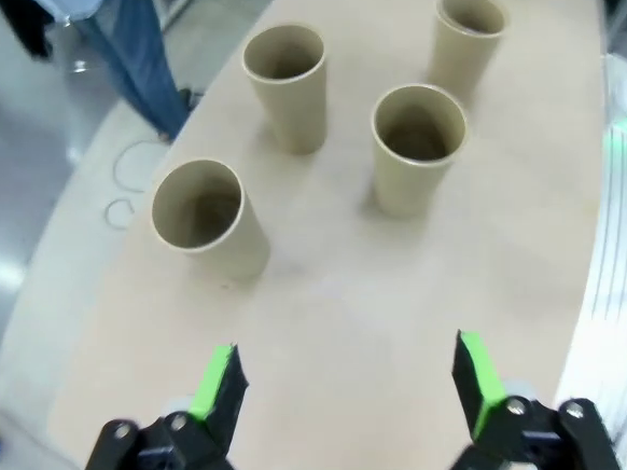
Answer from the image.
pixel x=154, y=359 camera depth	44.1 cm
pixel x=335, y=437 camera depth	39.7 cm
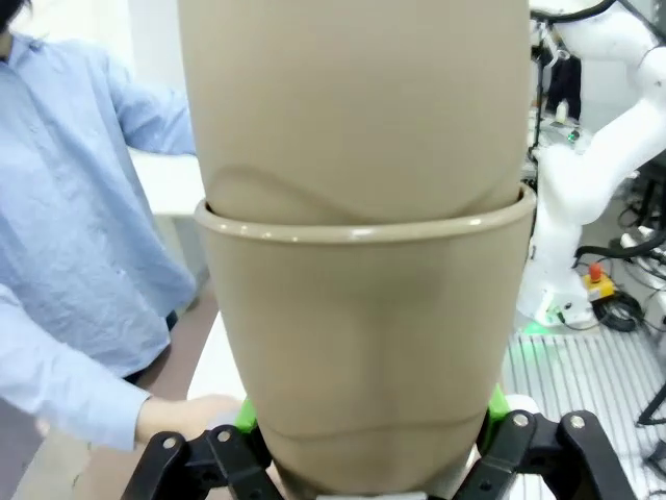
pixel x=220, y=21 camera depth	5.3 cm
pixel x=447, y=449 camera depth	8.8 cm
